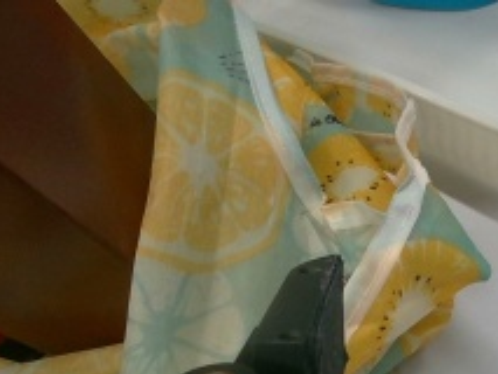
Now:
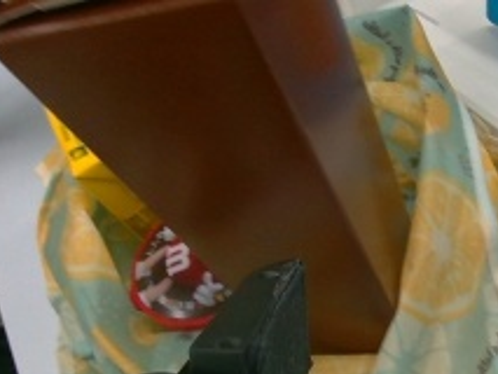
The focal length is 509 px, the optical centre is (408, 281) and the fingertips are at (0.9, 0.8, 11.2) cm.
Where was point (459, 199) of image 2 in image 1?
[225, 107]
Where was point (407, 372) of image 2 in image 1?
[168, 342]
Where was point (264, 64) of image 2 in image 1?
out of view
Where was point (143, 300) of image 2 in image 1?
out of view
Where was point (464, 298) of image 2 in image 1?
[253, 233]
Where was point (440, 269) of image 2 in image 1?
[204, 197]
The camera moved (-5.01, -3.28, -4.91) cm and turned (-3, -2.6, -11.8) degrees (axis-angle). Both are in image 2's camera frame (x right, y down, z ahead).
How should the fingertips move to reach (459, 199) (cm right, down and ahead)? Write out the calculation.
Match in image 1: (225, 107)
Lens distortion: small
Corrected for the turn = (225, 107) rotated by (3, 2.6, 11.8) degrees = (289, 47)
Disparity in x = 289 − 459 = -170 px
Pixels from centre = 289 − 408 = -119 px
Depth = (focal length × move right − pixels from centre × move ahead) ÷ disparity = (509 × (-5.01) − (-119) × (-4.91)) ÷ (-170) = (-2550.09 − 584.29) ÷ (-170) = -3134.38 ÷ (-170) = 18.4 cm
Right of the camera = (x − centre x) × depth ÷ focal length = (459 − 408) × 18.4 ÷ 509 = 1.8 cm
Down from the camera = (y − centre y) × depth ÷ focal length = (199 − 281) × 18.4 ÷ 509 = -3.0 cm
From the fingertips = (right, down, depth) − fingertips = (1.8, -3.0, 18.4) − (0.9, 0.8, 11.2) = (0.9, -3.8, 7.2) cm
Would the fingertips close on that exact spot? no
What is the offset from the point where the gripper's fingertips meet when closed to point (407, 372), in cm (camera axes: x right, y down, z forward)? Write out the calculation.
Match in image 1: (168, 342)
Lens distortion: small
Corrected for the turn = (168, 342) rotated by (3, 2.6, 11.8) degrees = (192, 268)
Disparity in x = 192 − 407 = -215 px
Pixels from centre = 192 − 408 = -216 px
Depth = (focal length × move right − pixels from centre × move ahead) ÷ disparity = (509 × (-5.01) − (-216) × (-4.91)) ÷ (-215) = (-2550.09 − 1060.56) ÷ (-215) = -3610.65 ÷ (-215) = 16.8 cm
Right of the camera = (x − centre x) × depth ÷ focal length = (407 − 408) × 16.8 ÷ 509 = 0.0 cm
Down from the camera = (y − centre y) × depth ÷ focal length = (372 − 281) × 16.8 ÷ 509 = 3.0 cm
From the fingertips = (right, down, depth) − fingertips = (0.0, 3.0, 16.8) − (0.9, 0.8, 11.2) = (-0.9, 2.2, 5.6) cm
Would the fingertips close on that exact spot? no
